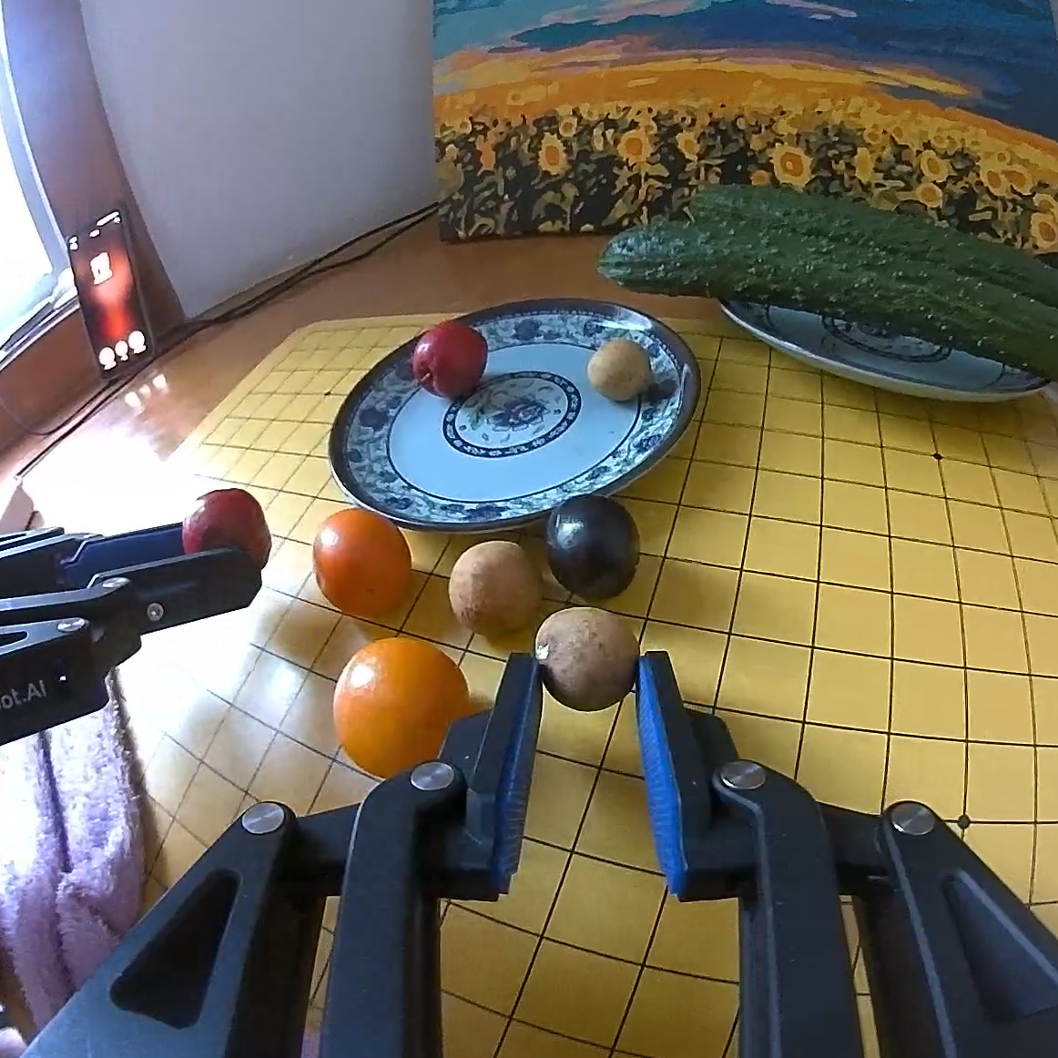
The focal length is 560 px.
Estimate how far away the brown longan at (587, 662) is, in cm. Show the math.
Actual size ≈ 2.3 cm
Opposite edges: (587, 607), (587, 711)
Apparent size = 711 − 607 = 104 px
Distance from the camera = focal length × actual size / apparent size = 560 × 2.3 / 104 = 12.4 cm
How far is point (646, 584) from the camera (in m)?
0.163
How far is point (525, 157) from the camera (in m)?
0.358
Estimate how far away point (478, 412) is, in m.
0.225
